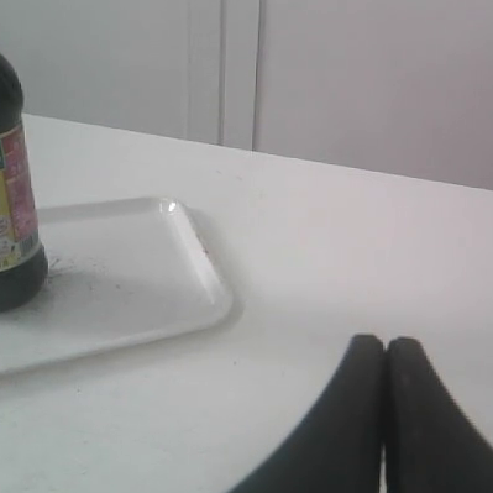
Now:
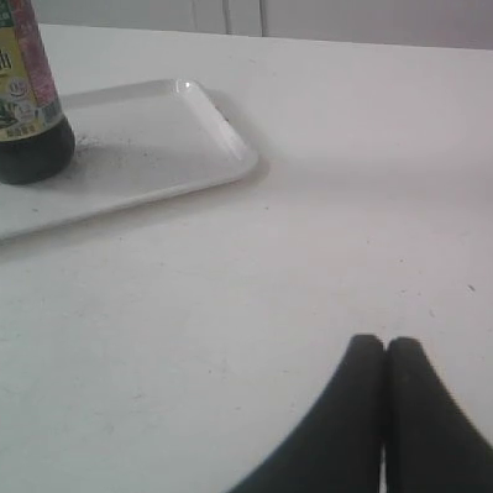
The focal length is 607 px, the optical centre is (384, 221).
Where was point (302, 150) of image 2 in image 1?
[278, 292]
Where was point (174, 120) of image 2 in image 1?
[153, 245]
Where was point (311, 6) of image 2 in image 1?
[304, 106]
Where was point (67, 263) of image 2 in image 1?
[19, 419]
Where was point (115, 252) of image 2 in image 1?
[71, 409]
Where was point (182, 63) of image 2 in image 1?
[169, 176]
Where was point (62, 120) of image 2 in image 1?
[38, 251]
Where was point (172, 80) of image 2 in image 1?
[157, 199]
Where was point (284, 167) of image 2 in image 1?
[258, 312]
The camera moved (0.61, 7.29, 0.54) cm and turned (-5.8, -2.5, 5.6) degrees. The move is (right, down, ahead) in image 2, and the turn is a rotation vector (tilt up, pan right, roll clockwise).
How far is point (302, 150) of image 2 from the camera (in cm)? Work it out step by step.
Same point in image 1: (278, 292)
Lens distortion: small
Without the rotation = (278, 292) rotated by (5.8, 2.5, -5.6) degrees = (310, 239)
Disparity in y = 239 - 150 = 89 px
Pixels from centre = 239 - 221 = 18 px
Depth = (focal length * move down - pixels from centre * move ahead) / disparity = (607 * 7.29 - 18 * 0.54) / 89 = (4425.03 - 9.72) / 89 = 4415.31 / 89 = 49.6 cm
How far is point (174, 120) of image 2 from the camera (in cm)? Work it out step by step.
Same point in image 1: (153, 245)
Lens distortion: small
Without the rotation = (153, 245) rotated by (5.8, 2.5, -5.6) degrees = (183, 205)
Disparity in y = 205 - 120 = 85 px
Pixels from centre = 205 - 221 = -16 px
Depth = (focal length * move down - pixels from centre * move ahead) / disparity = (607 * 7.29 - (-16) * 0.54) / 85 = (4425.03 - (-8.64)) / 85 = 4433.67 / 85 = 52.2 cm
